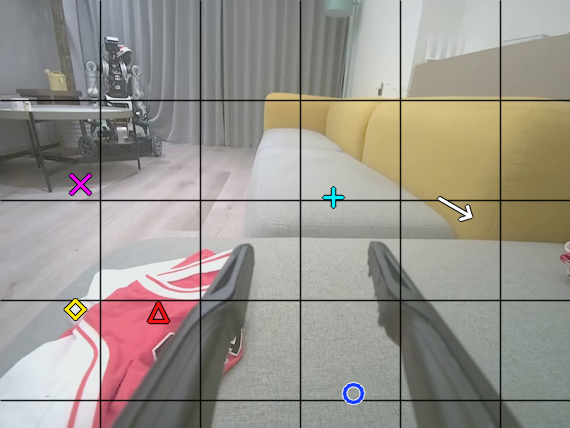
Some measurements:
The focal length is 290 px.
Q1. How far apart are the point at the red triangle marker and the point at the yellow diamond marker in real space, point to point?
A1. 104 millimetres

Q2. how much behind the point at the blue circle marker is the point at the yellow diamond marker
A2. 75 millimetres

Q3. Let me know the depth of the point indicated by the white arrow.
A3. 736 millimetres

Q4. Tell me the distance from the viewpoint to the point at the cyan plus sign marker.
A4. 825 millimetres

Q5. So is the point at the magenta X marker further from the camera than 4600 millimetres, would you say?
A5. no

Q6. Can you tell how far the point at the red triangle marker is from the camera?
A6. 305 millimetres

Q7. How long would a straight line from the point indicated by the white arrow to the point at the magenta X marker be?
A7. 2165 millimetres

